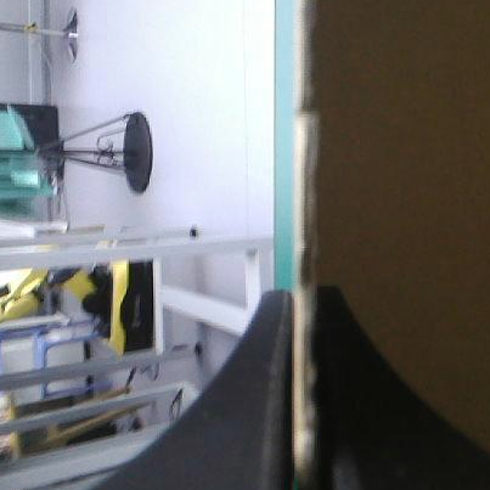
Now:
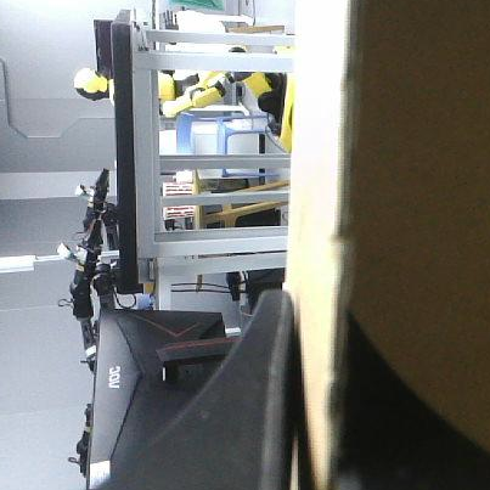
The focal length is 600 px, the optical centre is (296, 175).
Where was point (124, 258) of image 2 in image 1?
out of view
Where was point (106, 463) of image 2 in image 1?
out of view
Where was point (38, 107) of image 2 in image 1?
out of view
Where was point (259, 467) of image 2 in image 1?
on the gripper
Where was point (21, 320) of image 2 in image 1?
out of view
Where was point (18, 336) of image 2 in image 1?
out of view
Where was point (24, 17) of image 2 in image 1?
out of view
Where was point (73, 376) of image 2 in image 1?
out of view
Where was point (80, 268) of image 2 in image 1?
out of view
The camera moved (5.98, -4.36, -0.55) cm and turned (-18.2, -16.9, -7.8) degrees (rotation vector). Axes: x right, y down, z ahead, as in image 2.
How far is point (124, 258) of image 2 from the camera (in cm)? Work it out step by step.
In image 1: out of view, so can't triangulate
Depth by eye ≈ 177.9 cm
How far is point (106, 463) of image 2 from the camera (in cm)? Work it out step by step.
In image 1: out of view, so can't triangulate
Depth by eye ≈ 135.4 cm
